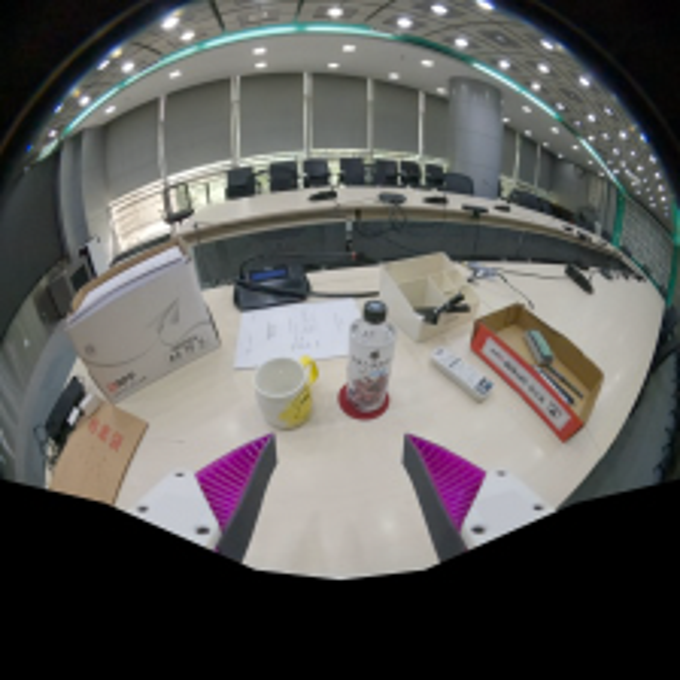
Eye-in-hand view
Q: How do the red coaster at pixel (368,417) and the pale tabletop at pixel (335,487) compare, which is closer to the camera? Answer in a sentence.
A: Between the red coaster at pixel (368,417) and the pale tabletop at pixel (335,487), the lens is nearest to the pale tabletop.
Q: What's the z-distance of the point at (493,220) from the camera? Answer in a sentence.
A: The estimated depth of the point at (493,220) from the camera is 190.4 cm.
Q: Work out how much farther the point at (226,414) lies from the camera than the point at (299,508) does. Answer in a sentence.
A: Measured from the camera, the point at (226,414) sits behind the point at (299,508) by 11.6 cm.
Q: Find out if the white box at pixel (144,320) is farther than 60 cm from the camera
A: No
